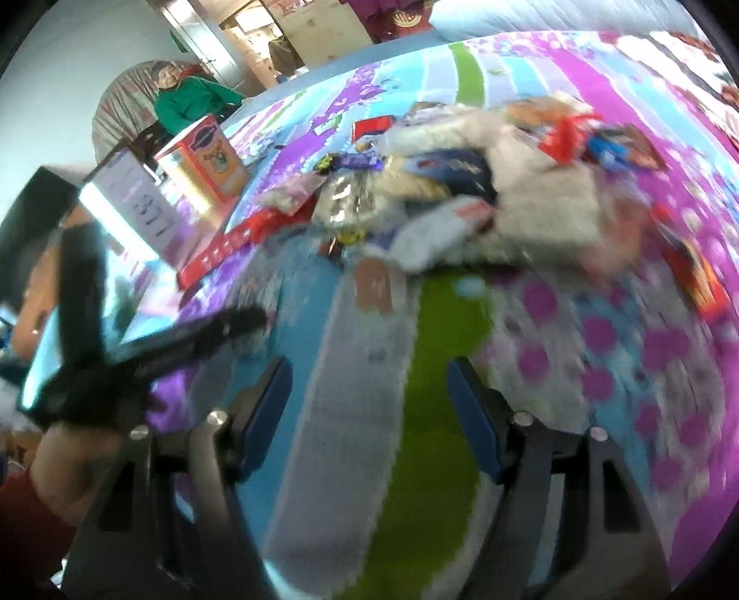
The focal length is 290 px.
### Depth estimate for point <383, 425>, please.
Close to 13.0 centimetres.

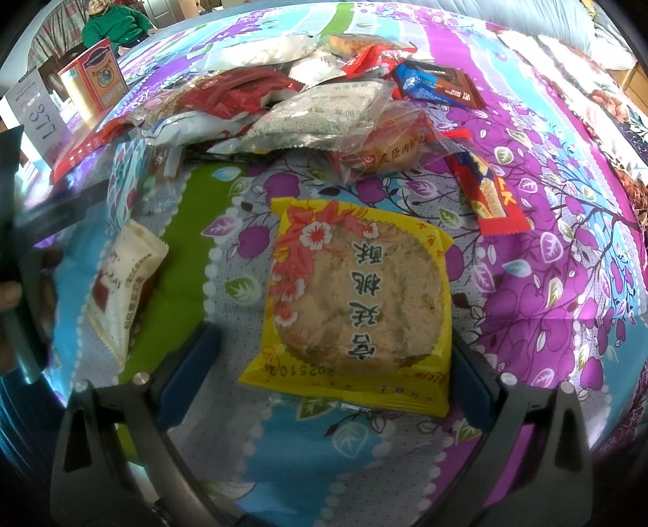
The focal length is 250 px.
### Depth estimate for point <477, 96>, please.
Close to 14.3 centimetres.

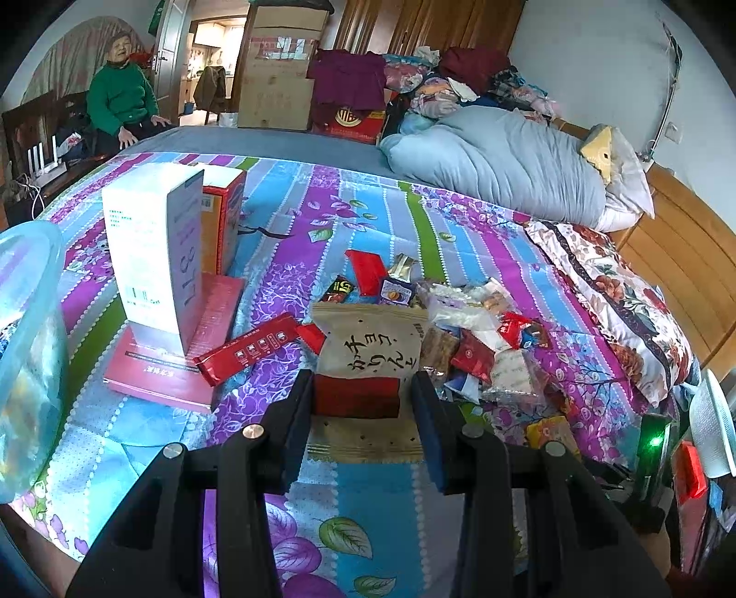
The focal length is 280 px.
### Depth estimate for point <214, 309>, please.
Close to 27.9 centimetres.

